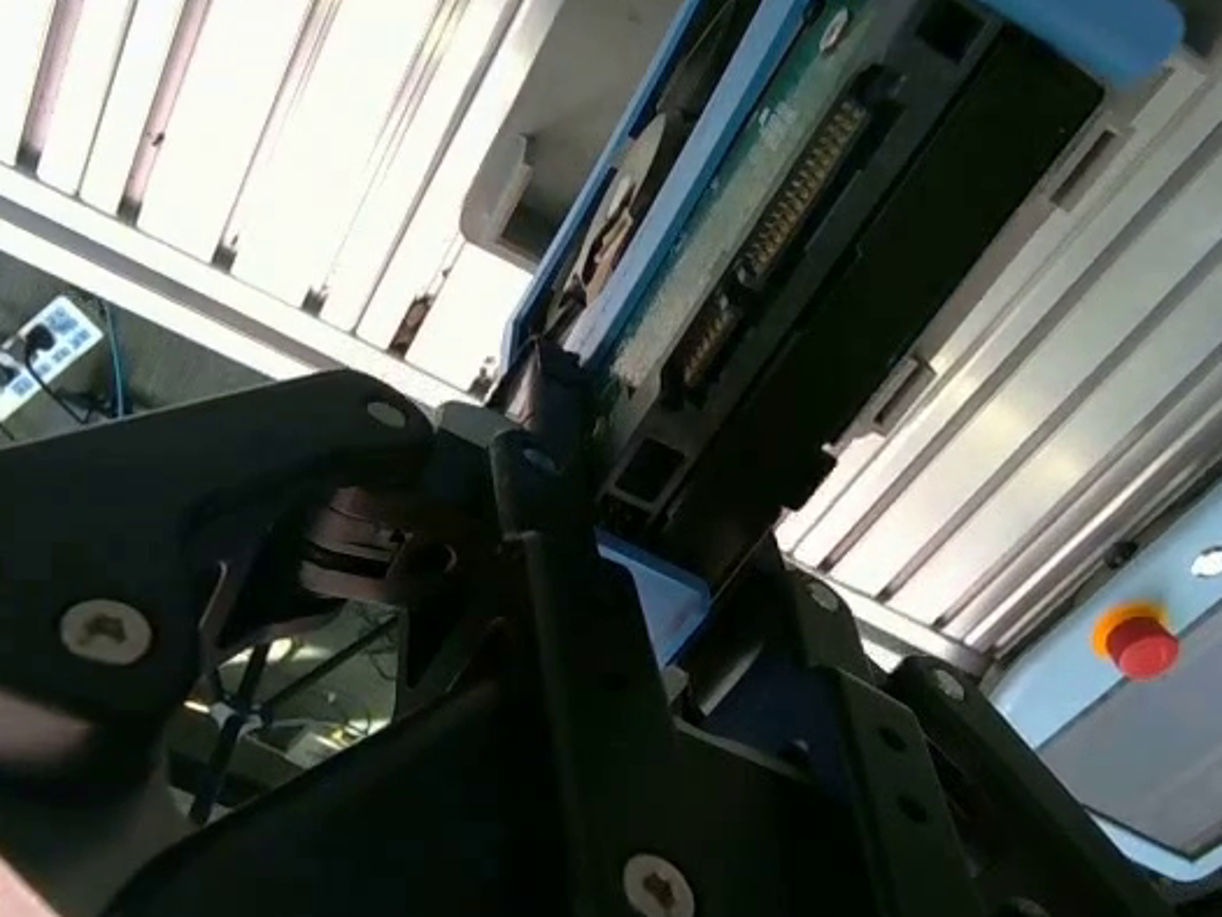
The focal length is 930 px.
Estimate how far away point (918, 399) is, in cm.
42.4
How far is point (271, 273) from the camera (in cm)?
38.8
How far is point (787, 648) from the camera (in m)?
0.114
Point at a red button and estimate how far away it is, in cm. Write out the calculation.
Position in the image: (1144, 650)
Edges: (1118, 624), (1164, 670)
Size in pixels = √((1164 − 1118)² + (670 − 624)²) = 65 px
Physical size ≈ 3.0 cm
Distance from the camera = focal length × physical size ÷ size in pixels = 930 × 3.0 ÷ 65 = 42.9 cm
